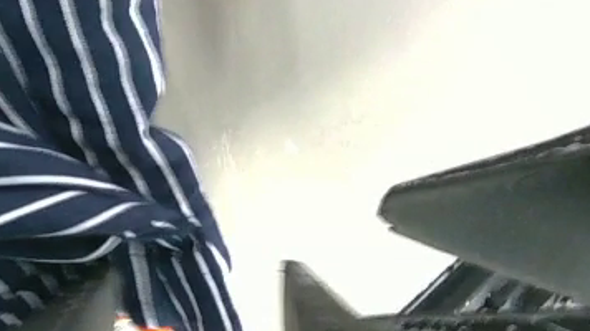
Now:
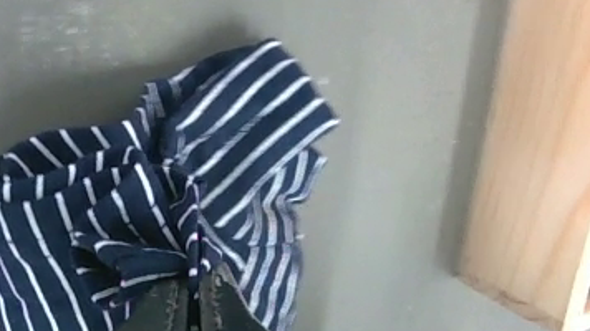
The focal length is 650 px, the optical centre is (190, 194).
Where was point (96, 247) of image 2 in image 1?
moved
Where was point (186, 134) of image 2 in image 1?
out of view
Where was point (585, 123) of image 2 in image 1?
out of view
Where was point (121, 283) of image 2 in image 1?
moved
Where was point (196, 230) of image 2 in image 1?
moved
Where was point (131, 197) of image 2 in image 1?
moved
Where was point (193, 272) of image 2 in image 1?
moved
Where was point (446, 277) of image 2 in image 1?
out of view
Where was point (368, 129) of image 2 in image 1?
out of view
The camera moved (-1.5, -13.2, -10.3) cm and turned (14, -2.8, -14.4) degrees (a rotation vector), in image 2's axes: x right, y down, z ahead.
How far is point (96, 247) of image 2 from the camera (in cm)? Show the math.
In image 1: it moved, so can't triangulate
Depth by eye ≈ 14.5 cm
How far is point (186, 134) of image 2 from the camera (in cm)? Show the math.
In image 1: out of view, so can't triangulate
Depth by eye ≈ 16.3 cm
